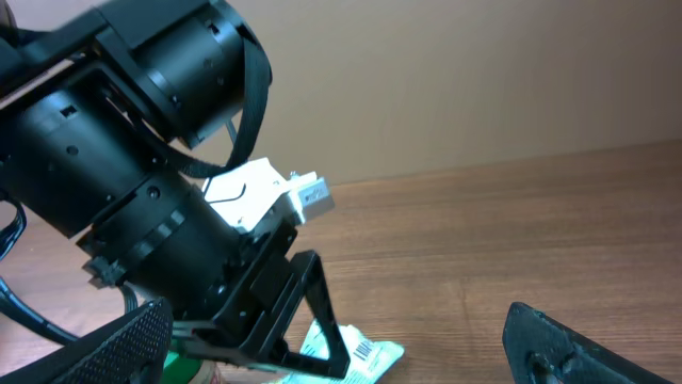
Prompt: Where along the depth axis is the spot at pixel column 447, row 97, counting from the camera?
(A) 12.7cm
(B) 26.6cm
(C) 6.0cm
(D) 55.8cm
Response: D

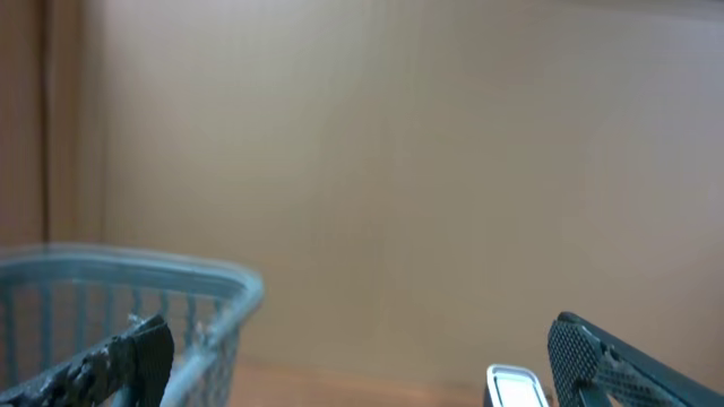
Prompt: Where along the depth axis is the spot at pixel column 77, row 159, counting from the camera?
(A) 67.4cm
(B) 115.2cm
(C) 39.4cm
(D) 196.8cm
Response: A

